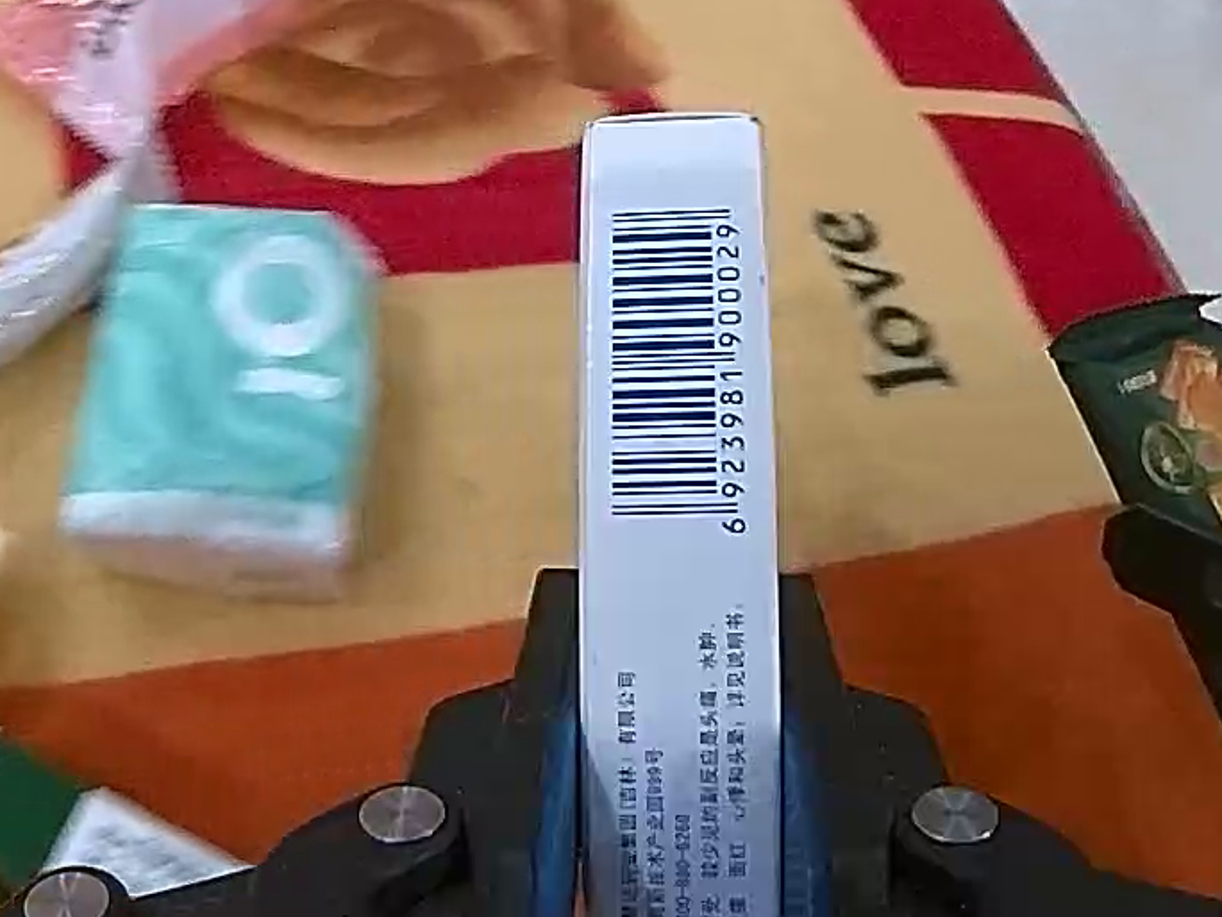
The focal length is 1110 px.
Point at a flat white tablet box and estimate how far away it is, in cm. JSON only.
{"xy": [679, 538], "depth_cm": 9.9}
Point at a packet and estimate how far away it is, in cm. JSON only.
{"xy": [1188, 431], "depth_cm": 17.8}
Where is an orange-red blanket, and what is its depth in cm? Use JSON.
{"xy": [867, 20], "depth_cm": 33.9}
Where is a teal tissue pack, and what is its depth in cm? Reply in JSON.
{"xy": [224, 395], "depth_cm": 18.5}
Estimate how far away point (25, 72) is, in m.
0.229
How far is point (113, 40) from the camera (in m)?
0.221
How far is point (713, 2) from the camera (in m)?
0.322
